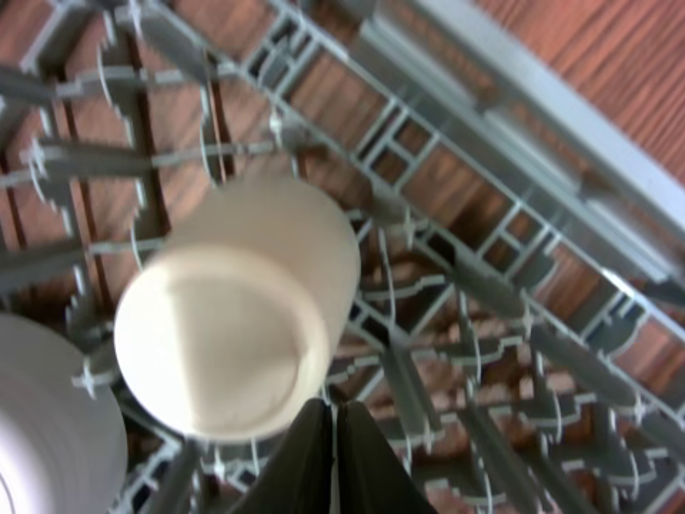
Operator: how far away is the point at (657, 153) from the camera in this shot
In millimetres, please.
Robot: 247 millimetres, roughly.
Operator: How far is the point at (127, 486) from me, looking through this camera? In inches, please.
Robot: It's roughly 9.4 inches from the lens.
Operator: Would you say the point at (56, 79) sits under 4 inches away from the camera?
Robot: Nope
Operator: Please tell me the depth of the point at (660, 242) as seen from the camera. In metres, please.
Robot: Its depth is about 0.185 metres.
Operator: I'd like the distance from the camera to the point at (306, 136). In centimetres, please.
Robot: About 22.5 centimetres.
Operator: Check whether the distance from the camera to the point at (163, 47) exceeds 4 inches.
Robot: Yep
